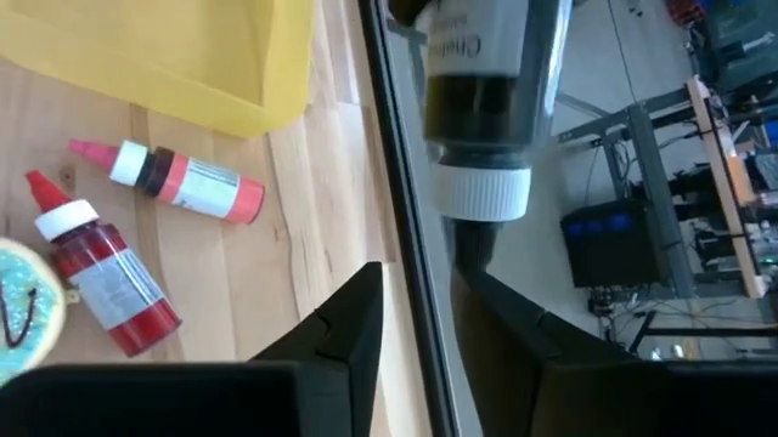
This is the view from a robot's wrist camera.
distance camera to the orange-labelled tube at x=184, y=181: 26.3cm
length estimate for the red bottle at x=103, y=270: 12.1cm
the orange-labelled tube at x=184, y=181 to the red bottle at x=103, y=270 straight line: 7.2cm
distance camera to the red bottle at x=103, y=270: 22.3cm
